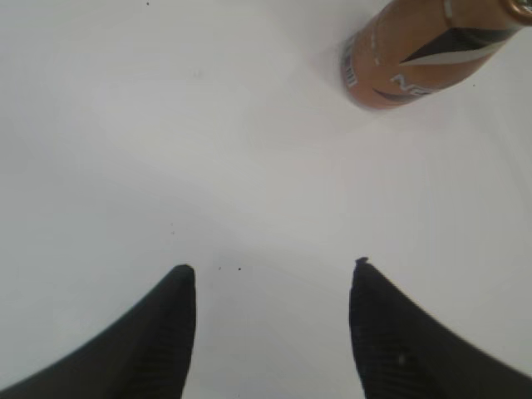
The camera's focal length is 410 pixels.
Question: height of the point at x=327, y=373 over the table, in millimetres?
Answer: 0 mm

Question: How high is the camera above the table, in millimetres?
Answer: 265 mm

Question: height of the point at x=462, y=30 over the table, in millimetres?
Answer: 109 mm

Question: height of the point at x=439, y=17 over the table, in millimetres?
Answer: 103 mm

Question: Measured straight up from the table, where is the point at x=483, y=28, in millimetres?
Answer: 116 mm

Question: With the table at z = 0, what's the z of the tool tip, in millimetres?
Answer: 147 mm

